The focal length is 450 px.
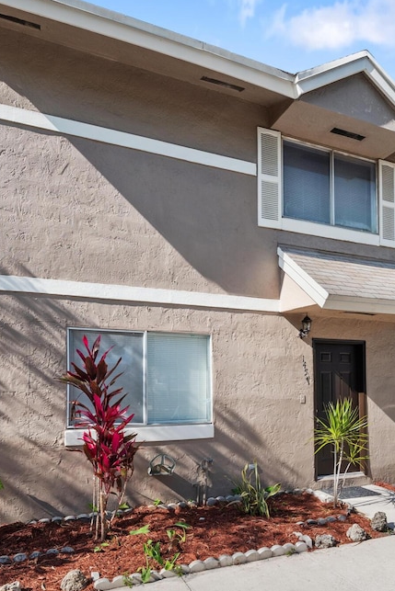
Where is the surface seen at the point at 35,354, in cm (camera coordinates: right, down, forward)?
(-213, 79, 584)

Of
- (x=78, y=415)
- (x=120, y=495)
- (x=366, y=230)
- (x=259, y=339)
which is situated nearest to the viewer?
(x=120, y=495)

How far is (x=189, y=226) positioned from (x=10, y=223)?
2555mm

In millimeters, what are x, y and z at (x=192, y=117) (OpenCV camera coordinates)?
(-73, -2739, 7276)

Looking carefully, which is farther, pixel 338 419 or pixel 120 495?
pixel 338 419

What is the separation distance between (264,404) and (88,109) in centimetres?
511

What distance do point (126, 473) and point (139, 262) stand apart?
118 inches

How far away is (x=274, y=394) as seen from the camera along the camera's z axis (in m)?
7.17

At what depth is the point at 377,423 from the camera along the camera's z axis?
25.7 feet

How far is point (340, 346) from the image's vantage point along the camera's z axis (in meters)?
8.01

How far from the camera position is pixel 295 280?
7090mm

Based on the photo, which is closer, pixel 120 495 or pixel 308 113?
pixel 120 495

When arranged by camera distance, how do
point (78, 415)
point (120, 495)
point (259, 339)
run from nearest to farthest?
point (120, 495)
point (78, 415)
point (259, 339)

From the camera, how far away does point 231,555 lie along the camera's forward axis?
4586 mm

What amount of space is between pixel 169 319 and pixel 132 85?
3.46 meters

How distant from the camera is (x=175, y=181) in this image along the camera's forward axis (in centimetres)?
703

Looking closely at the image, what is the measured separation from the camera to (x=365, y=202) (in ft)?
28.3

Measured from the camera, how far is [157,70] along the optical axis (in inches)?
274

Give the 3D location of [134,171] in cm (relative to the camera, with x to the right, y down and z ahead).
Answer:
(-92, -180, 680)

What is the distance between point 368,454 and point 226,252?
4.34 m

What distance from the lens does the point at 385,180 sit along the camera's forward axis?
28.7ft

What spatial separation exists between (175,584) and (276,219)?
5.60 m
